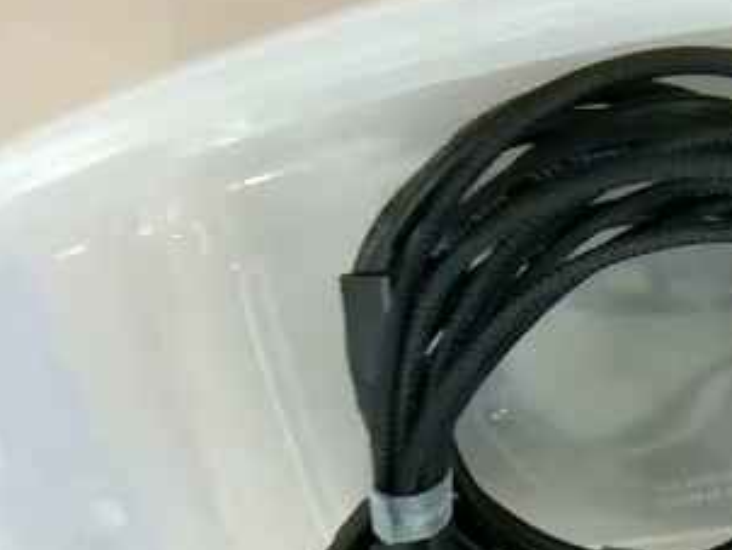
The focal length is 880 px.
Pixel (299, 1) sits 229 millimetres from the camera.
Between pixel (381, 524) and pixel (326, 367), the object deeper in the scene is pixel (326, 367).
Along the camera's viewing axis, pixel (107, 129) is 133 millimetres out.
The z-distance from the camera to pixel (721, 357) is 226 millimetres.
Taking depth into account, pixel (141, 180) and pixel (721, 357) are 166 millimetres apart.
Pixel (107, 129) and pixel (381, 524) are 101 millimetres apart.
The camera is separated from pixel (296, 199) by 238 millimetres.
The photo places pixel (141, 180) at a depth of 236 millimetres.
